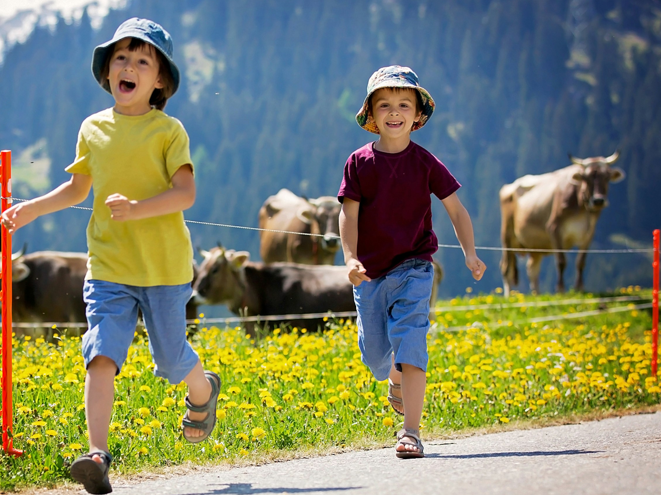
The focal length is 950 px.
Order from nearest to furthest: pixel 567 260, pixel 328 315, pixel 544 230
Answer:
pixel 328 315 → pixel 544 230 → pixel 567 260

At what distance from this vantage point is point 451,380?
661 cm

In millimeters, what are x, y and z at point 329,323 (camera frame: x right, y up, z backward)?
(-18, -804, -9950)

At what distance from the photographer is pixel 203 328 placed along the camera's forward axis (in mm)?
9278

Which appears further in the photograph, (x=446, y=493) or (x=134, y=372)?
(x=134, y=372)

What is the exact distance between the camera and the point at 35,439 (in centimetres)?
422

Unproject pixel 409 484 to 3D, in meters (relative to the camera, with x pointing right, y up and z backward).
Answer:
(0.27, -0.83, -3.32)

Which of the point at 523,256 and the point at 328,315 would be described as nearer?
the point at 328,315

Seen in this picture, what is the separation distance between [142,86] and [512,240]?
19.1m

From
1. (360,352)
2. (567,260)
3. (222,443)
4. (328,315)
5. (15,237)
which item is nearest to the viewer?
(222,443)

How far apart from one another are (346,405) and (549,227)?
14.5m

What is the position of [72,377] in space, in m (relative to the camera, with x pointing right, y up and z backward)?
(-1.47, -0.74, -5.32)

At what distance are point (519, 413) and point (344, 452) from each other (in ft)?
6.03

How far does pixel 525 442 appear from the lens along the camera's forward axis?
474 centimetres

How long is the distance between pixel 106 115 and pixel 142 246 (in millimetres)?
597

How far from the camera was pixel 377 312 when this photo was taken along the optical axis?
470cm

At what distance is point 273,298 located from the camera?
13.3 meters

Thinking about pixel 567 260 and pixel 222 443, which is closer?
pixel 222 443

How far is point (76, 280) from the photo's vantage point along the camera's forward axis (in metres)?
12.5

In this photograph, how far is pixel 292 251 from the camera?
17.7 meters

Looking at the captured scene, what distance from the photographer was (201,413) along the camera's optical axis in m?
4.03

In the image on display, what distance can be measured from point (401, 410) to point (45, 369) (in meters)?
2.27

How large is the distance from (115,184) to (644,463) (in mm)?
2313
